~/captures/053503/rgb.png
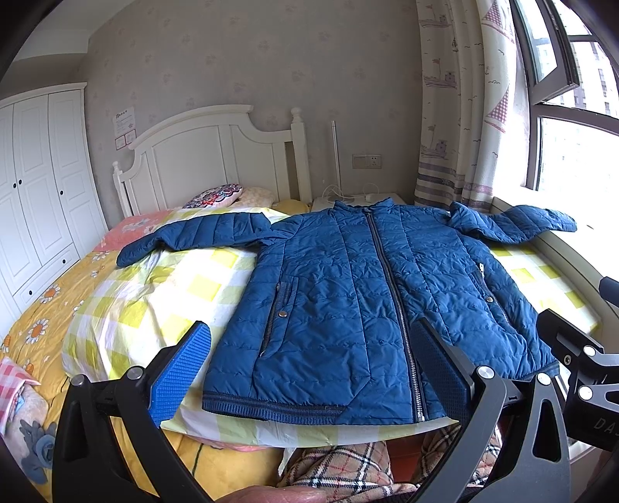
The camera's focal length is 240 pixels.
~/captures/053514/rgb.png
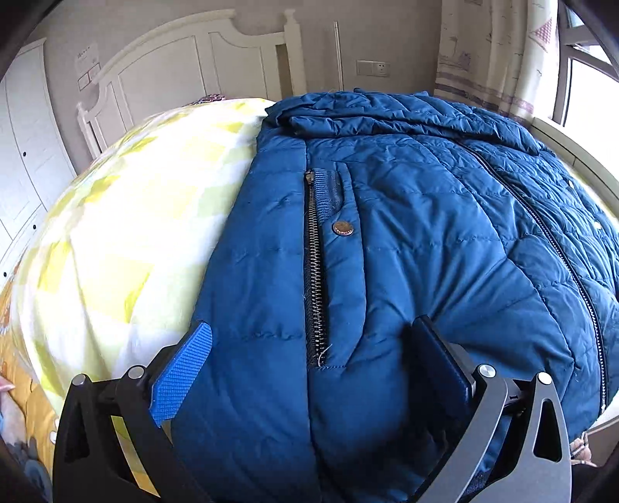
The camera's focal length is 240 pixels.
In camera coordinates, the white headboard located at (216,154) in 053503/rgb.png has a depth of 131 cm.
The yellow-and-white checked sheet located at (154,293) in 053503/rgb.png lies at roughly 38 cm from the camera.
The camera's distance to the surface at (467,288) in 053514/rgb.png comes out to 10 cm.
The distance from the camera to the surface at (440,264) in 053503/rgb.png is 41 cm.
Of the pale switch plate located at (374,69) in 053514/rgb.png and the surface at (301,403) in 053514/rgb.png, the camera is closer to the surface at (301,403) in 053514/rgb.png.
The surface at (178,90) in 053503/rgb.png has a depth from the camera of 112 cm.
